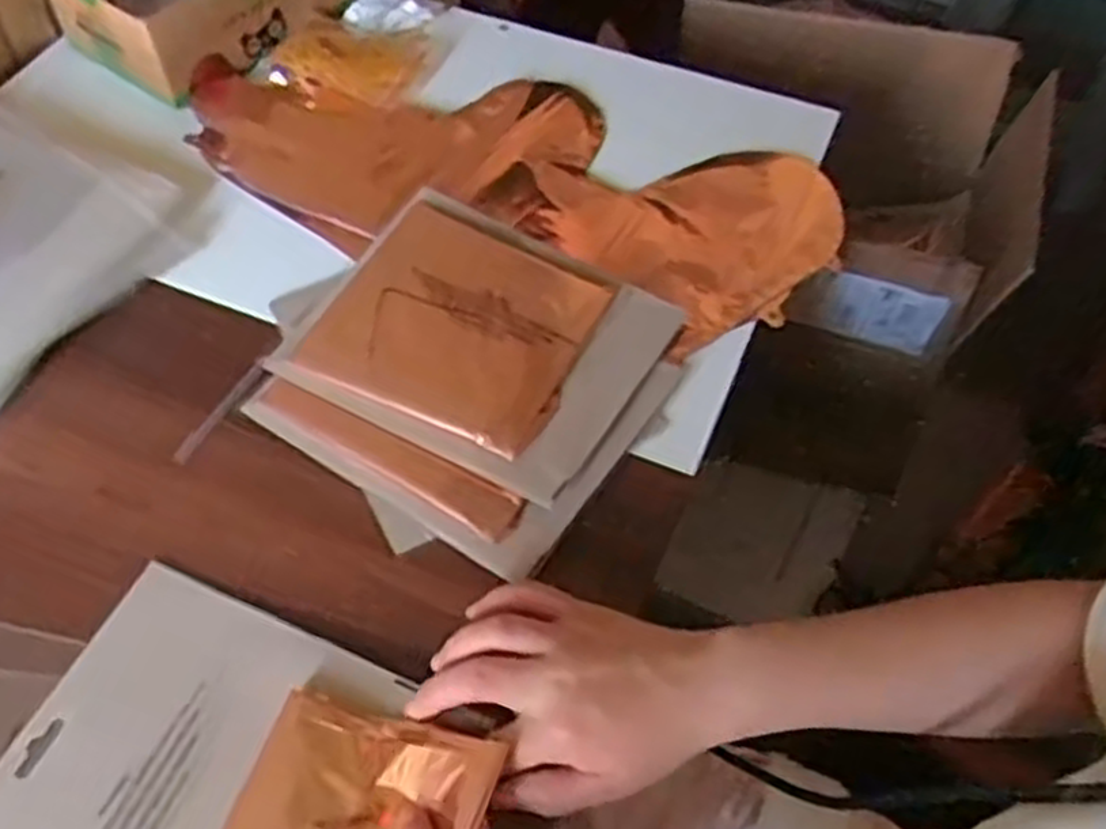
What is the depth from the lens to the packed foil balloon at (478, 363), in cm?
56.2
